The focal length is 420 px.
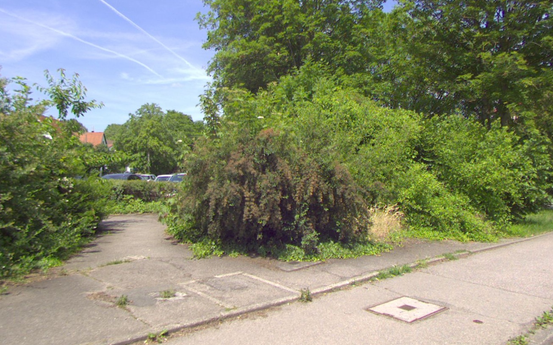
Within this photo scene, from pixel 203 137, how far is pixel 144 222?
512 centimetres

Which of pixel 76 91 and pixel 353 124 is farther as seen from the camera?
pixel 353 124

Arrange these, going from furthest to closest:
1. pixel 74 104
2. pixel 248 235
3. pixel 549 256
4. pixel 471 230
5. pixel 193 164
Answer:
pixel 74 104 → pixel 471 230 → pixel 549 256 → pixel 248 235 → pixel 193 164

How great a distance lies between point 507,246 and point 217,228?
5541mm

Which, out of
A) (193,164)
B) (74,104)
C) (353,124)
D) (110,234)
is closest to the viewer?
(193,164)

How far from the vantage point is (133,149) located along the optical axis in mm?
72604

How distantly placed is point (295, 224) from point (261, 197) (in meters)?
0.73

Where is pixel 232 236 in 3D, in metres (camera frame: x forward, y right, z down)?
(6.63, -0.71, 0.98)

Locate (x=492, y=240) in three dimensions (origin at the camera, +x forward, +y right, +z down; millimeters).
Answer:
(8869, 4361, 1328)

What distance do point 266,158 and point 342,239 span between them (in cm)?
208

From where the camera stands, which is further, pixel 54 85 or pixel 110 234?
pixel 54 85

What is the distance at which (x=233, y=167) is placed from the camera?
18.8 feet

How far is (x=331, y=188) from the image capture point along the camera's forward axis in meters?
6.70

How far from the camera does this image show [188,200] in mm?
6852

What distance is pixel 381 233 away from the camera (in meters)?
8.06

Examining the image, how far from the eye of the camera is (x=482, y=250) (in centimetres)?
765

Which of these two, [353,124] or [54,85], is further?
[353,124]

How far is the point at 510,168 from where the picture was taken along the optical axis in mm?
9935

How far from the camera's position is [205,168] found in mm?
6180

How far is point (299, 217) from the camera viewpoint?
6545 millimetres

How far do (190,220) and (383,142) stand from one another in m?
6.43

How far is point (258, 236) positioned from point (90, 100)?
6627 mm

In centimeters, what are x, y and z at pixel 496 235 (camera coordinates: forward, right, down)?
(928, 463, 129)
